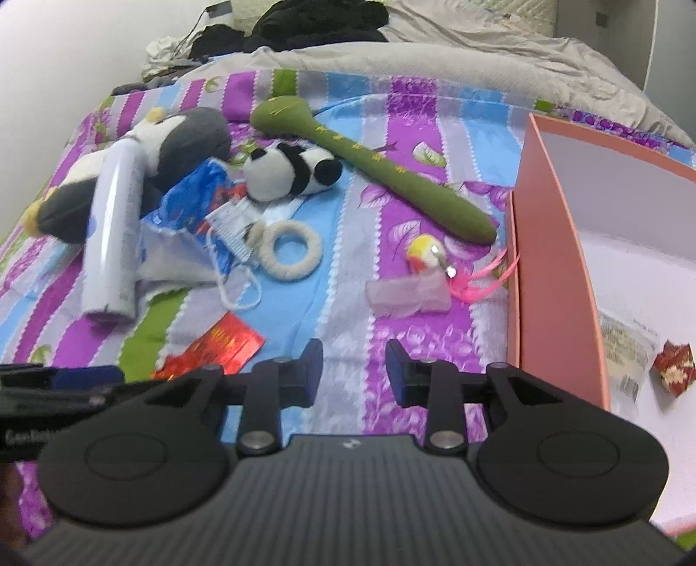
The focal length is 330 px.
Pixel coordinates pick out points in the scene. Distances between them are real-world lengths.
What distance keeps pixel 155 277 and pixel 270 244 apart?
0.121m

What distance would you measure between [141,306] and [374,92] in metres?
0.474

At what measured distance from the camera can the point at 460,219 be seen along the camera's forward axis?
28.7 centimetres

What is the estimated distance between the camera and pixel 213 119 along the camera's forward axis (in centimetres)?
36.5

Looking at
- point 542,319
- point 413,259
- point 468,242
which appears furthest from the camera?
point 468,242

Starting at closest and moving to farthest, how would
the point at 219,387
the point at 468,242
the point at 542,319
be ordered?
the point at 219,387
the point at 542,319
the point at 468,242

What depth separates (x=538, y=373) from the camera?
13.8cm

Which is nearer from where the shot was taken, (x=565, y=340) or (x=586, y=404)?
(x=586, y=404)

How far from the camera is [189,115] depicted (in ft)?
1.151

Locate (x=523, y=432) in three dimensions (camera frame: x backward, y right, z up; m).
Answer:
(-0.058, 0.038, -0.036)

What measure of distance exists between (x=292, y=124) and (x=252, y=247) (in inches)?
10.24

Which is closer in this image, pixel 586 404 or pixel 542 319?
pixel 586 404

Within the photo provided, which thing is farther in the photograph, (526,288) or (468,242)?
(468,242)

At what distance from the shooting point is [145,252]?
0.864 ft

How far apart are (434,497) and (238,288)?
25.5 cm

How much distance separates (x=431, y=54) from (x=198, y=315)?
561mm

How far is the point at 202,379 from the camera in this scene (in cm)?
8.7

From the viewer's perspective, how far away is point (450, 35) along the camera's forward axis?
686 mm

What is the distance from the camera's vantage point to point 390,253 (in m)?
0.288

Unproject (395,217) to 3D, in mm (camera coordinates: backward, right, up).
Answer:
(-317, 43, 54)

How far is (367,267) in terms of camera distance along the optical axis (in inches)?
10.89

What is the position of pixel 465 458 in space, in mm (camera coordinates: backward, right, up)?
(-57, 24, -40)

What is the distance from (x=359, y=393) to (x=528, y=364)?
107mm
